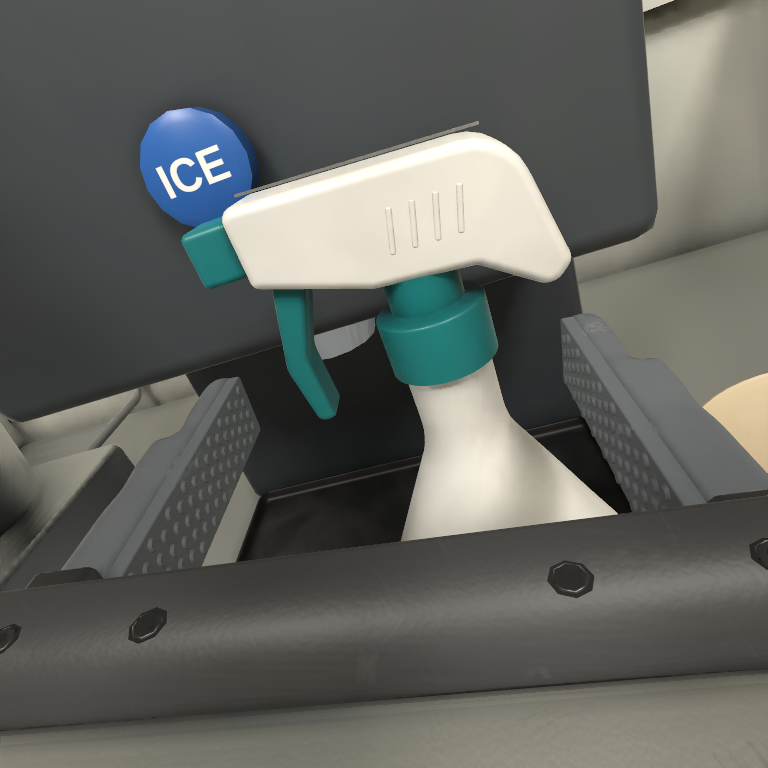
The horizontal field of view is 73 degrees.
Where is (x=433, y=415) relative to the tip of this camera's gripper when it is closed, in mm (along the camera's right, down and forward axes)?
(11, 12, 5)

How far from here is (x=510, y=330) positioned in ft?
1.284

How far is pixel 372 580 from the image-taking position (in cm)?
6.2

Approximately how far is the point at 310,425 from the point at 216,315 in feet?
0.756

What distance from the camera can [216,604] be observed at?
0.064m

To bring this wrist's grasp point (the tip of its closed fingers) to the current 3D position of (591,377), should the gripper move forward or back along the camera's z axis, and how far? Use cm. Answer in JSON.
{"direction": "back", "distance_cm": 3.4}

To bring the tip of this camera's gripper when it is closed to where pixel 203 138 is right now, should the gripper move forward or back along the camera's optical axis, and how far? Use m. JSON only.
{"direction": "forward", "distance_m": 0.023}

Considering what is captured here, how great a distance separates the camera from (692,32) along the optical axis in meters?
0.539

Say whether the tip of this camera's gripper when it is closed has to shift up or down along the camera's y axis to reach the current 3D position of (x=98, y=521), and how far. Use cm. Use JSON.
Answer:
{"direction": "down", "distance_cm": 3.0}

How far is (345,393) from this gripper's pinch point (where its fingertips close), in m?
0.275

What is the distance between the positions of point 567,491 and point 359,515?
27.4 centimetres

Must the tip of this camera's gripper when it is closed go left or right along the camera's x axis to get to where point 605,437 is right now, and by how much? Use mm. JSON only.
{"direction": "right", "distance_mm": 44}

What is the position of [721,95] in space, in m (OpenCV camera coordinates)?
(0.370, -0.316, 0.566)

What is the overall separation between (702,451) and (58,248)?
233 mm

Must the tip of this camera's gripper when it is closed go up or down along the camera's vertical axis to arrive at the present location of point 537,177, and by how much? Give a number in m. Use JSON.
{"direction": "up", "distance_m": 0.074}

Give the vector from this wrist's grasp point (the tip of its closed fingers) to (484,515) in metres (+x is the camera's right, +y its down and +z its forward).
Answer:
(0.028, 0.044, 0.012)

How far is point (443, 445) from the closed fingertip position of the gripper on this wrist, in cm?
2.8

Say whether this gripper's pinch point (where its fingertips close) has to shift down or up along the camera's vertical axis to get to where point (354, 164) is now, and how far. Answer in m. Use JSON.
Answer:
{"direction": "up", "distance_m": 0.057}

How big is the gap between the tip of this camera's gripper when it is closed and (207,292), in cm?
10.8

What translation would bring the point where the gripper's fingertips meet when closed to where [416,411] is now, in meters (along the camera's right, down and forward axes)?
(0.023, 0.025, 0.279)
